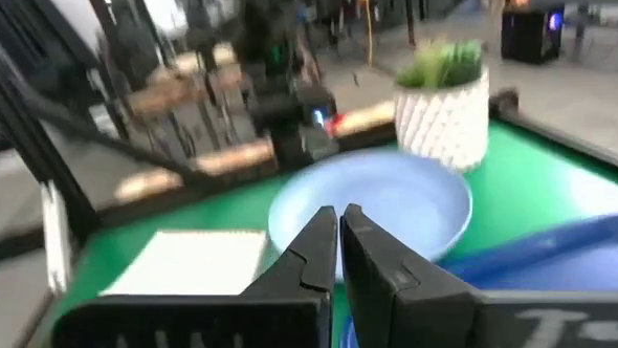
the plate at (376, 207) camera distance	456 millimetres.
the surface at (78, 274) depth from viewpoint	482 millimetres.
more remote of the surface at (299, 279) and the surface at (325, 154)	The surface at (325, 154).
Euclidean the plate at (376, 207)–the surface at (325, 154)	168 millimetres.
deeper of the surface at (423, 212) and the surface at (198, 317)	The surface at (423, 212).
